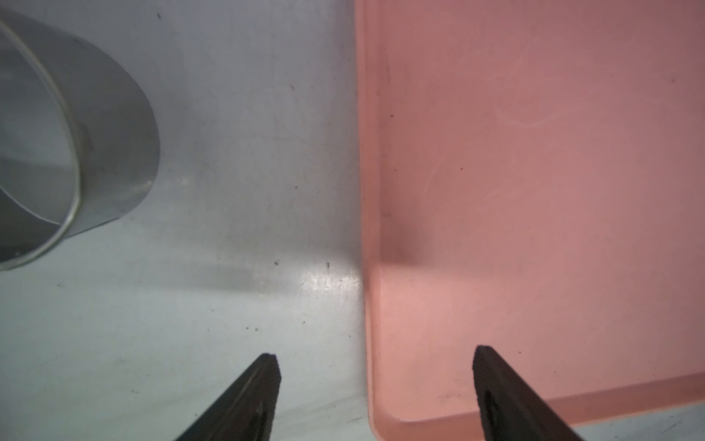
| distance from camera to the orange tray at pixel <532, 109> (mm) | 108 |
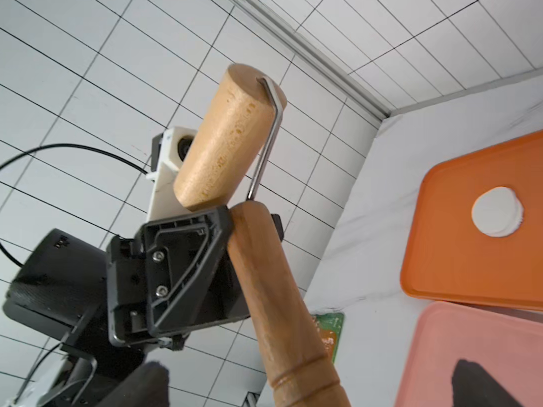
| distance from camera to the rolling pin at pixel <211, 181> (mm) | 180 |
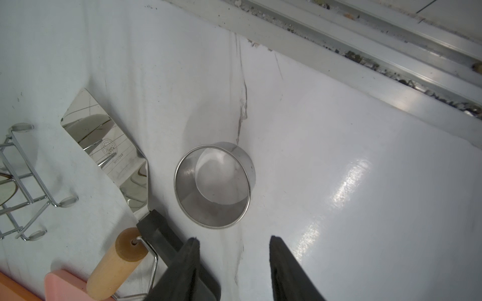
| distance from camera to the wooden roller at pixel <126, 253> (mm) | 186 |
